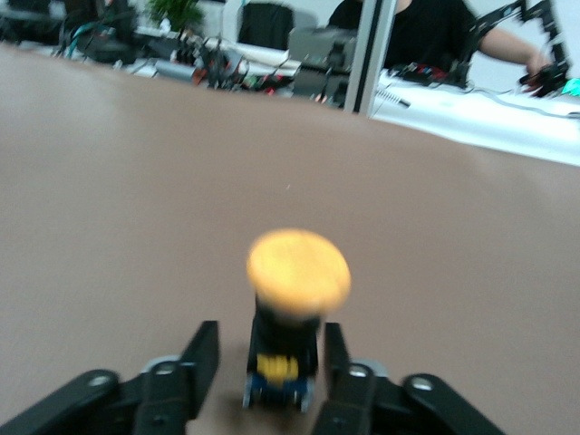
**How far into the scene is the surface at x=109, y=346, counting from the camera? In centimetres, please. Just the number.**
17.6

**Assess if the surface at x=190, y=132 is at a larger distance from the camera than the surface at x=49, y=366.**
yep

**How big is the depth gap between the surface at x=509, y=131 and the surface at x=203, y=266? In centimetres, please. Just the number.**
42.4

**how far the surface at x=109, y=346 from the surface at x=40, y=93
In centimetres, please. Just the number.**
49.5

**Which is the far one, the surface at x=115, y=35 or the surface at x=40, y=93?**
surface at x=115, y=35

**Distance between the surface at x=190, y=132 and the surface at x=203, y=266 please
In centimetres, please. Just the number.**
26.1

